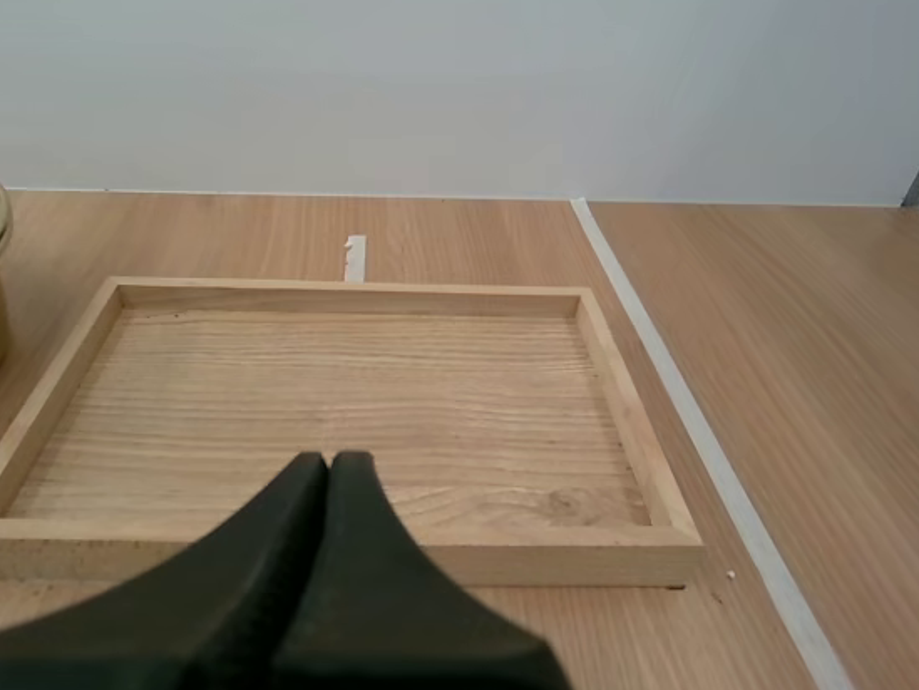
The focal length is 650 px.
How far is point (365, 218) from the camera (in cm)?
45.7
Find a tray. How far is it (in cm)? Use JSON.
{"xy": [489, 397], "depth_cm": 30.3}
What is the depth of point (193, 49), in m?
0.42
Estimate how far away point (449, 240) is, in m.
0.43
